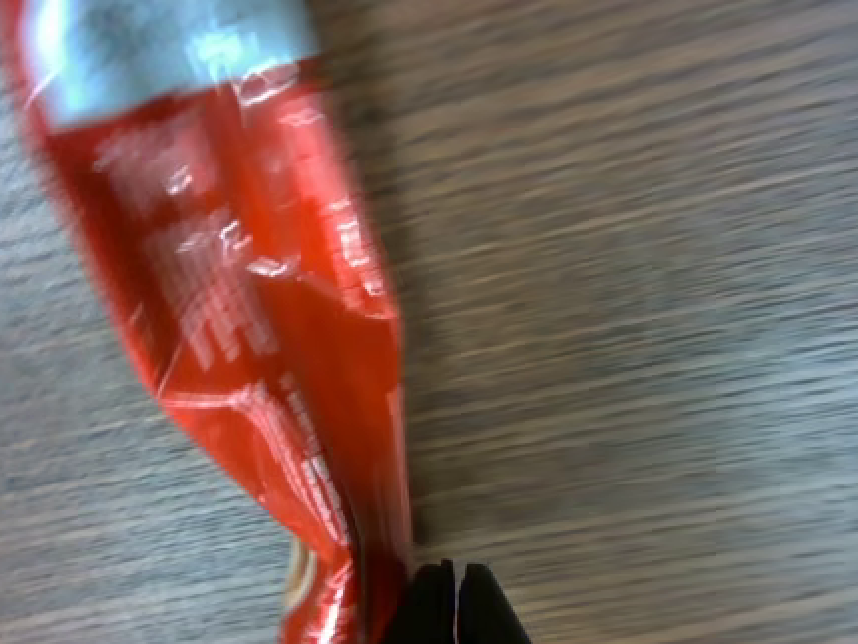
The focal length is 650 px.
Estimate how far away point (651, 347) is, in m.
0.093
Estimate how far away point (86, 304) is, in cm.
8.9
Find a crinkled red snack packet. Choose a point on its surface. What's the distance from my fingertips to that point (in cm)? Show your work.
Where the fingertips would meet: at (453, 594), depth ≈ 9.5 cm
Crinkled red snack packet: at (170, 96), depth ≈ 7.7 cm
Forward = object depth - fingertip depth = 7.7 - 9.5 = -1.8 cm
Right of the fingertips ≈ -3.4 cm
Down from the fingertips ≈ -6.6 cm
Straight-line distance = √(forward² + right² + down²) = √((-1.8)² + (-3.4)² + (-6.6)²) = 7.6 cm
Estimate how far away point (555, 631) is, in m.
0.116
